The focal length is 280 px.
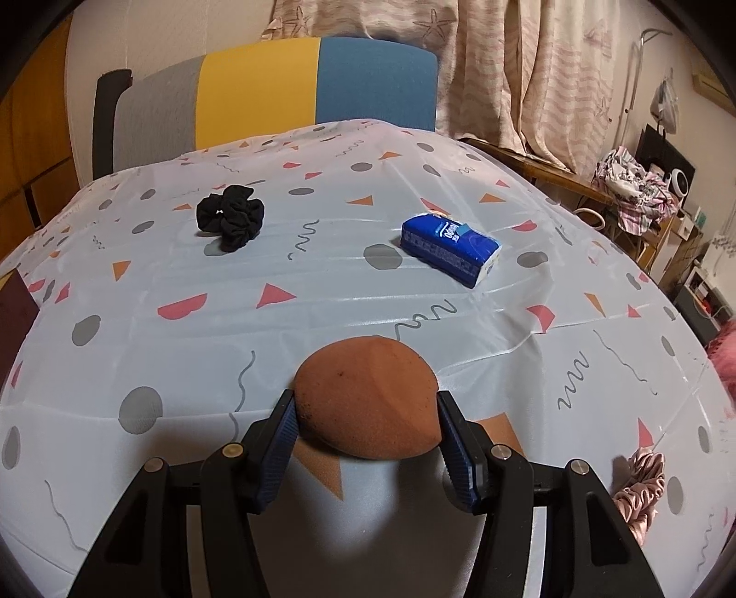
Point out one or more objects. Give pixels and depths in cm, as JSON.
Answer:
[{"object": "brown egg-shaped sponge", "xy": [365, 398], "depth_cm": 9.4}]

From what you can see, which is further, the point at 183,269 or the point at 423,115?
the point at 423,115

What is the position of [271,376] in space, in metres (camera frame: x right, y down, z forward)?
(-0.048, 0.028, 0.136)

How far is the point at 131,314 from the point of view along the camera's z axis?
151 mm

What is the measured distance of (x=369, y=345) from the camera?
10.9 cm

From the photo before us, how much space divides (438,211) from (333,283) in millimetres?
167

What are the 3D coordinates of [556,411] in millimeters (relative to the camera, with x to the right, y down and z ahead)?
(111, 53, 132)

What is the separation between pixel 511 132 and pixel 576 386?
3.206 ft

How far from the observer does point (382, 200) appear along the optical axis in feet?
0.979

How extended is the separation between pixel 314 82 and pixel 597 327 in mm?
888

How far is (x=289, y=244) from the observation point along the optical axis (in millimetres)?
224

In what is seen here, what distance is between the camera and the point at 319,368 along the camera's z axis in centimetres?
10.7

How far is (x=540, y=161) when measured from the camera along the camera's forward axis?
736mm

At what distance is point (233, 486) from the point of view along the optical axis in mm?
60

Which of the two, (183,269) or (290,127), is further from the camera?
(290,127)

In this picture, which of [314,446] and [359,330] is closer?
[314,446]

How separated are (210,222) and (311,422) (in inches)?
7.83

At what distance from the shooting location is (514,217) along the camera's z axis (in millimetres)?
294
